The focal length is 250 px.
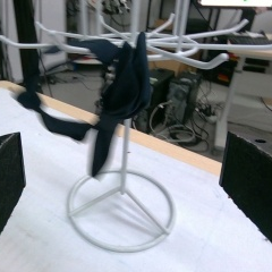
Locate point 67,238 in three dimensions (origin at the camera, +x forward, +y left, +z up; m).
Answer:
(0.266, 0.076, -0.114)

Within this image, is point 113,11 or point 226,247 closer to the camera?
point 226,247

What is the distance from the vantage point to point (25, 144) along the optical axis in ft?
1.34

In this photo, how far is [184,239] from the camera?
0.943 ft

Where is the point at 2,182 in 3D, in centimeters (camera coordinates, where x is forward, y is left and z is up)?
(7.6, 4.4, -1.5)

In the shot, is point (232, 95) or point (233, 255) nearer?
point (233, 255)

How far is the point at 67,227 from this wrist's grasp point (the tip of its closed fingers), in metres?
0.21

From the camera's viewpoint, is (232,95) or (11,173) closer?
(11,173)

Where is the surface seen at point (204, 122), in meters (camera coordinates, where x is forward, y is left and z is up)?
(2.035, -0.523, 0.102)

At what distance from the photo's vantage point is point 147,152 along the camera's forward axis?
0.43 metres

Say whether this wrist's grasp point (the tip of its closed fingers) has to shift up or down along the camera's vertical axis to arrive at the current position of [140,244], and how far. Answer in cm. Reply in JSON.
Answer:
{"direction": "down", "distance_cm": 11.2}

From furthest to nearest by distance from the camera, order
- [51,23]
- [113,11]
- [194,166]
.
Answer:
[113,11], [51,23], [194,166]

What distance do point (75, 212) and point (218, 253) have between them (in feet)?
0.54

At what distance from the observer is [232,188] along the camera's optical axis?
10.2 cm

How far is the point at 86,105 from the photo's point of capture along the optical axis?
223.9cm

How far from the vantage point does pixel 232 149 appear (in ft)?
0.33

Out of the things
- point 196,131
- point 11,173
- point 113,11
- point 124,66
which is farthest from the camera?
point 113,11

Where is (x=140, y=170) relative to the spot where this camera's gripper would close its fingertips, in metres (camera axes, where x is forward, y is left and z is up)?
(0.270, -0.014, -0.046)

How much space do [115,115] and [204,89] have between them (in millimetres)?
2512

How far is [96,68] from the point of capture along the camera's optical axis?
3.19 metres

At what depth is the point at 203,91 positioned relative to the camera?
8.281 feet

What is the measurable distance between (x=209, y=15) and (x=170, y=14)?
0.47 meters

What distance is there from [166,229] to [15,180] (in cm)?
23.2

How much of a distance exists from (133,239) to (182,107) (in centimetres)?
158.3

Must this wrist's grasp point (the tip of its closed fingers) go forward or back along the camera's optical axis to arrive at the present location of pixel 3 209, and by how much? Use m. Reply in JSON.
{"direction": "back", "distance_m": 0.036}

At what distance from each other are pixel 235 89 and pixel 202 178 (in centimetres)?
146.6

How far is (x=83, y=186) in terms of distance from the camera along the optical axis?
338 mm
